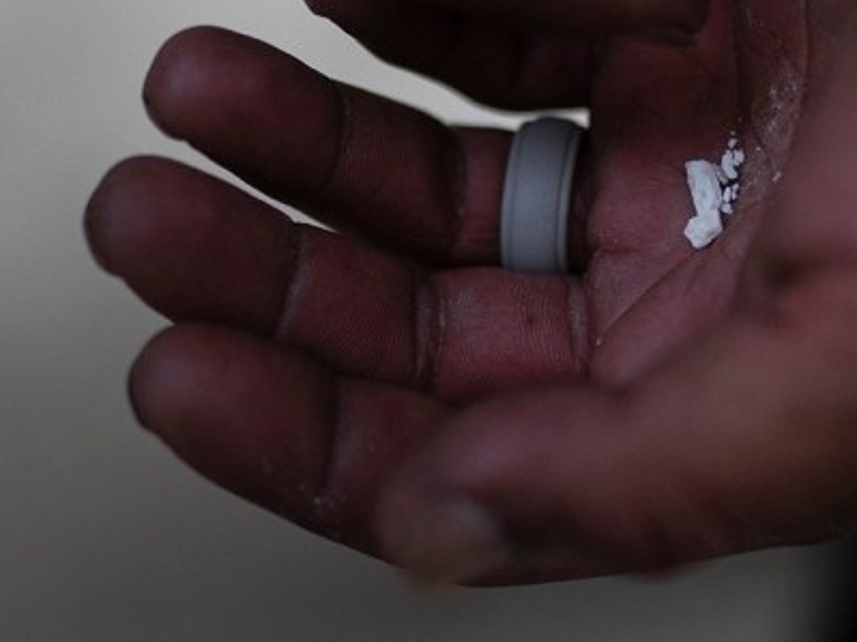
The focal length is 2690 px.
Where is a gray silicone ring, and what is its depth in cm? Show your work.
Location: (538, 196)
Opposite edges: (527, 271), (550, 117)
Size in the image = √((550 − 527)² + (271 − 117)²) = 156 px
Actual size ≈ 2.2 cm
Distance from the camera = focal length × actual size ÷ size in the image = 2690 × 2.2 ÷ 156 = 37.9 cm
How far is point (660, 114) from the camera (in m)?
0.38
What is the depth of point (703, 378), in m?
0.31
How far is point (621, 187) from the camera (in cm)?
37.7
